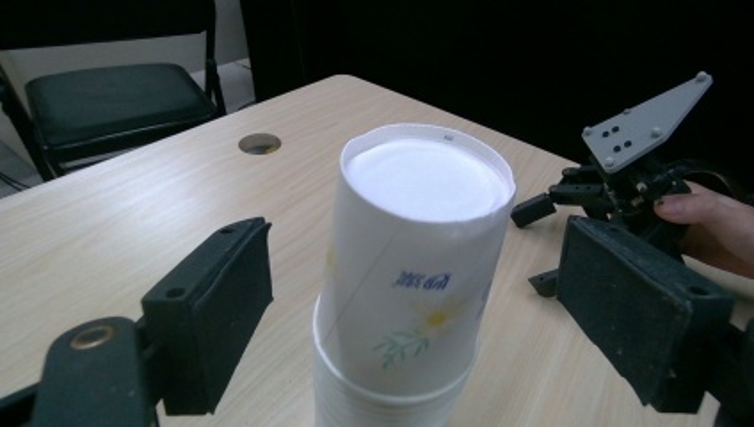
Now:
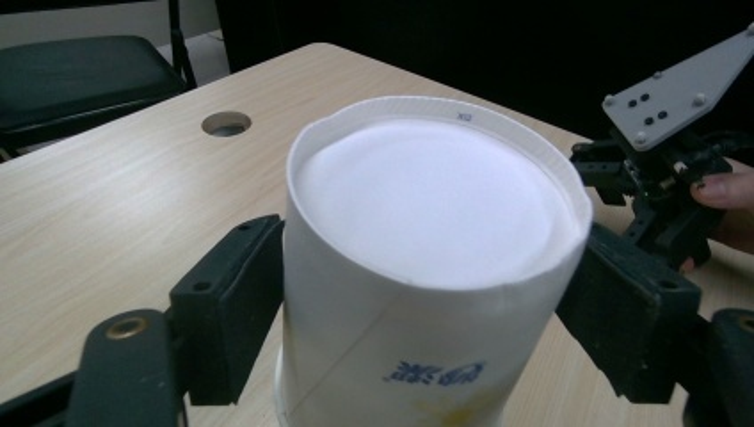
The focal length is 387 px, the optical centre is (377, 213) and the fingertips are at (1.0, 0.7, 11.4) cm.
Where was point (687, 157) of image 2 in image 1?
[648, 179]
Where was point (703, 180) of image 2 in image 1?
[662, 198]
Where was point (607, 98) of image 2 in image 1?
[585, 129]
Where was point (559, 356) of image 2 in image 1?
[543, 348]
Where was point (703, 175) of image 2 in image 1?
[664, 194]
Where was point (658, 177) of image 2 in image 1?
[629, 196]
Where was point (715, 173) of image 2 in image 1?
[676, 193]
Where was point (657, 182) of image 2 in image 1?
[628, 200]
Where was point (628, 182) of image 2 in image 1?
[607, 201]
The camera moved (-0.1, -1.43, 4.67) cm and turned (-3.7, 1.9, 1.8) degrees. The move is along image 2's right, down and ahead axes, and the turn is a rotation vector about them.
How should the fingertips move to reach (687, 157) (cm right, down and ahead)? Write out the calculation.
Same point in image 1: (648, 179)
Lens distortion: small
Without the rotation = (648, 179) rotated by (3.7, -1.9, -1.8) degrees = (630, 146)
Disparity in x = 630 - 687 = -57 px
Pixels from centre = 630 - 377 = 253 px
Depth = (focal length × move right - pixels from centre × move ahead) / disparity = (387 × (-0.1) - 253 × 4.67) / (-57) = (-38.7 - 1181.51) / (-57) = -1220.21 / (-57) = 21.4 cm
Right of the camera ≈ 17.3 cm
Down from the camera ≈ -3.2 cm
Offset = (right, down, depth) - fingertips = (17.3, -3.2, 21.4) - (1.0, 0.7, 11.4) = (16.3, -3.9, 10.0) cm
Would the fingertips close on that exact spot? no
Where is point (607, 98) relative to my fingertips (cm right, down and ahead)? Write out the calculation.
Same point in image 1: (585, 129)
Lens distortion: small
Without the rotation = (585, 129) rotated by (3.7, -1.9, -1.8) degrees = (569, 98)
Disparity in x = 569 - 607 = -38 px
Pixels from centre = 569 - 377 = 192 px
Depth = (focal length × move right - pixels from centre × move ahead) / disparity = (387 × (-0.1) - 192 × 4.67) / (-38) = (-38.7 - 896.64) / (-38) = -935.34 / (-38) = 24.6 cm
Right of the camera = (x - centre x) × depth / focal length = (607 - 377) × 24.6 / 387 = 14.6 cm
Down from the camera = (y - centre y) × depth / focal length = (98 - 213) × 24.6 / 387 = -7.3 cm
Offset = (right, down, depth) - fingertips = (14.6, -7.3, 24.6) - (1.0, 0.7, 11.4) = (13.6, -8.0, 13.2) cm
Would the fingertips close on that exact spot? no
